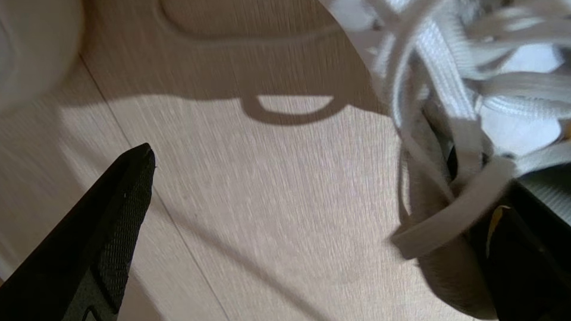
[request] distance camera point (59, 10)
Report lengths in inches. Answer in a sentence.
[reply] Looking through the camera, point (59, 10) is about 7.1 in away.
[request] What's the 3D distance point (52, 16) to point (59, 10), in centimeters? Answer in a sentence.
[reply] From point (52, 16) to point (59, 10) it is 0.5 cm.
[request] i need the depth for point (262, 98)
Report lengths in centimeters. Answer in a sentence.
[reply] The depth of point (262, 98) is 20.5 cm.
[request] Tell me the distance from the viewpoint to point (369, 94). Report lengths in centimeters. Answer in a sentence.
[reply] Point (369, 94) lies at roughly 19.5 cm from the camera.
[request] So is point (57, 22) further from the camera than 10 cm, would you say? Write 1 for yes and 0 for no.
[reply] 1
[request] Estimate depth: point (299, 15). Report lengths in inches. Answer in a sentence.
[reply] Along the camera's viewing axis, point (299, 15) is 7.0 in out.
